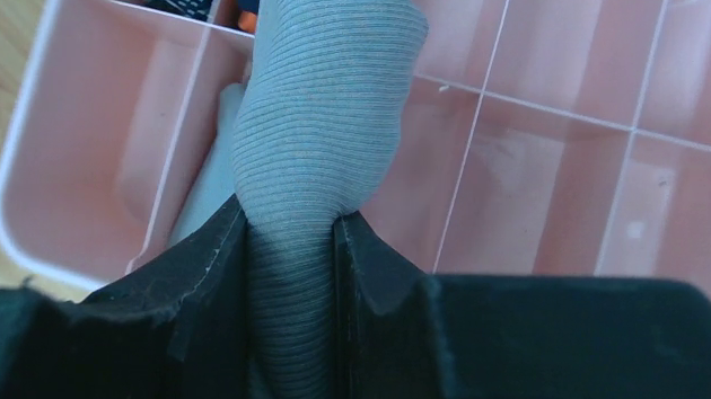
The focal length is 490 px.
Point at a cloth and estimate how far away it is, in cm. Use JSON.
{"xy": [341, 37], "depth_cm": 11.2}
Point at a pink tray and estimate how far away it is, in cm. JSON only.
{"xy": [596, 159], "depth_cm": 21.4}
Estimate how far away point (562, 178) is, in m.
0.246
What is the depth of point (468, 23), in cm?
26.3
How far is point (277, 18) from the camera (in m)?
0.118
